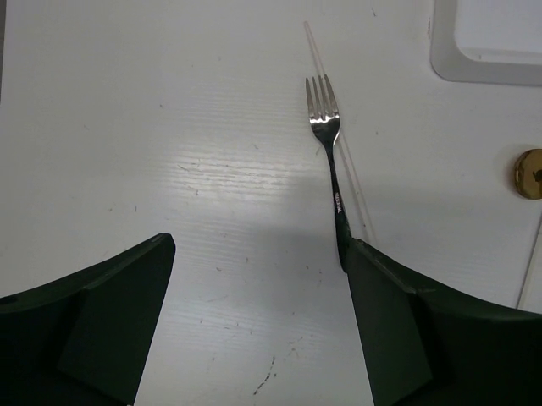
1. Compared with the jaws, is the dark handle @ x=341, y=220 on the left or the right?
I'm going with right.
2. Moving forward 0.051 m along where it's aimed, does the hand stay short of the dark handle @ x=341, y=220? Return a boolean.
true
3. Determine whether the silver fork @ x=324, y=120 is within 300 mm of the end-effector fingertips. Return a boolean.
true
